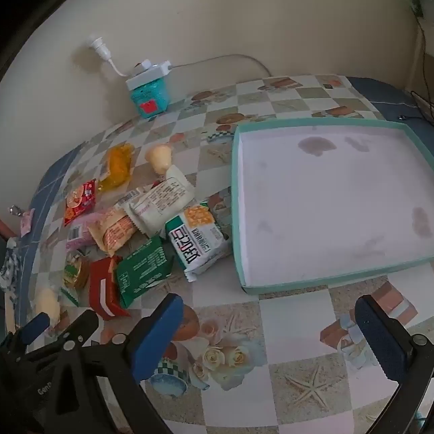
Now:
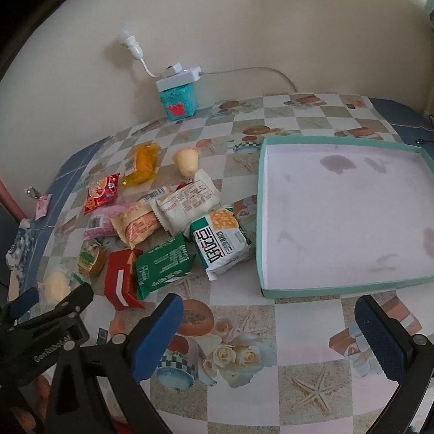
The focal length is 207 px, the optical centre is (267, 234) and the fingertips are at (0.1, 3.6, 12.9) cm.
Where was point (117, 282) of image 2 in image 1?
[101, 292]
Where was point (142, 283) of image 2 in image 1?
[124, 291]
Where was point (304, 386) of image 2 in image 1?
[299, 384]
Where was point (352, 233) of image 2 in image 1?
[336, 218]
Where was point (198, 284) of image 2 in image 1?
[180, 285]
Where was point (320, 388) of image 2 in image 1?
[315, 385]
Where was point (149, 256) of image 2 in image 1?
[128, 262]
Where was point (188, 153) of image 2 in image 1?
[160, 150]
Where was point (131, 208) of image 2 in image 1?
[106, 214]
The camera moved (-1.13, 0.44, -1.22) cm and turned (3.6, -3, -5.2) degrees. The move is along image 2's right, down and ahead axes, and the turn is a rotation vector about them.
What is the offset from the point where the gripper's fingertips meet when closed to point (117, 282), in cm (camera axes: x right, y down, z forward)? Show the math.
In image 1: (101, 292)
Lens distortion: too large to triangulate
Estimated depth ~ 18.5 cm
Right of the camera ~ -17.0 cm
Down from the camera ~ 5.4 cm
Offset = (right, down, depth) - fingertips = (-17.0, 5.4, 18.5) - (0.1, 3.6, 12.9) = (-17.1, 1.8, 5.6) cm
Between the fingers? no
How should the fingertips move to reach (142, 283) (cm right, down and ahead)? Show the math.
In image 1: (124, 291)
Lens distortion: too large to triangulate
Estimated depth ~ 18.5 cm
Right of the camera ~ -13.2 cm
Down from the camera ~ 5.2 cm
Offset = (right, down, depth) - fingertips = (-13.2, 5.2, 18.5) - (0.1, 3.6, 12.9) = (-13.3, 1.6, 5.6) cm
Between the fingers? no
